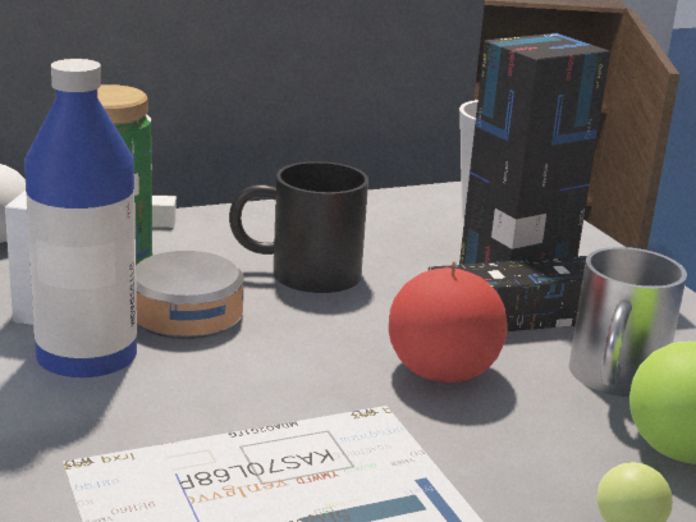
[INFO] the bottle seen at (x=81, y=232) observed depth: 27 inches
[INFO] range to the mug seen at (x=311, y=225): 34 inches
[INFO] depth diff pixel (x=214, y=95) - pixel (x=191, y=403): 16 inches
